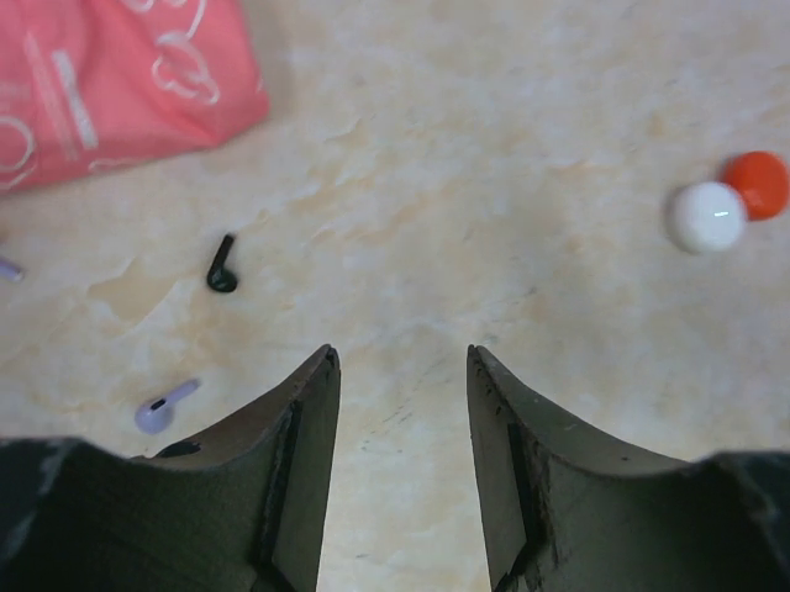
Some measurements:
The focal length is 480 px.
What left-right shift would put the TCP in line with the pale purple earbud at pixel (166, 407)?
A: 119 millimetres left B: 119 millimetres right
Answer: A
Which one is less far from the gripper tips: the white disc at pixel (709, 217) or the black earbud at pixel (221, 267)?
A: the white disc B: the black earbud
Answer: B
In this image, is the red disc at pixel (756, 183) less than 610 millimetres from the tips of the fingers?
A: No B: Yes
Answer: B
